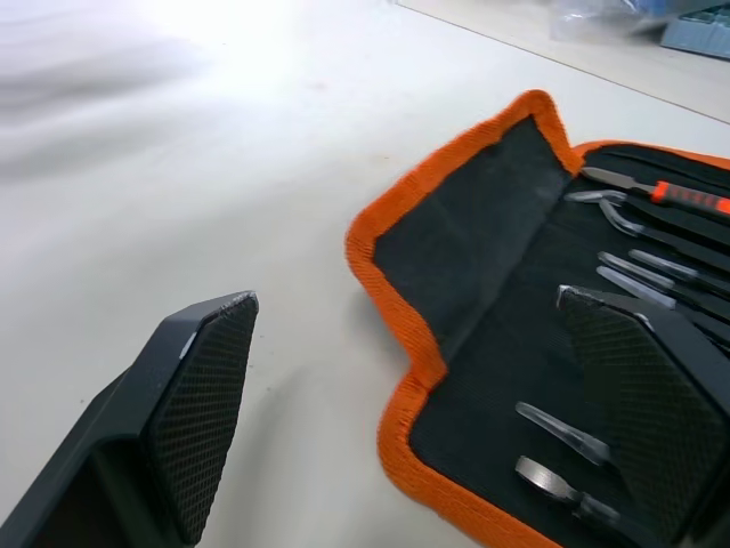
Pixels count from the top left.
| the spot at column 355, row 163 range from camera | 215 mm. |
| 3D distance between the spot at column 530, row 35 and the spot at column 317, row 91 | 184 mm. |
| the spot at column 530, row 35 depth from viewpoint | 342 mm. |
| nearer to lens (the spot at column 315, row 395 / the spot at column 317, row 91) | The spot at column 315, row 395. |
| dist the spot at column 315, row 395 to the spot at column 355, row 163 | 121 mm. |
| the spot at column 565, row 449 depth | 118 mm. |
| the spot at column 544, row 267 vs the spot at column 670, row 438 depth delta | 100 mm. |
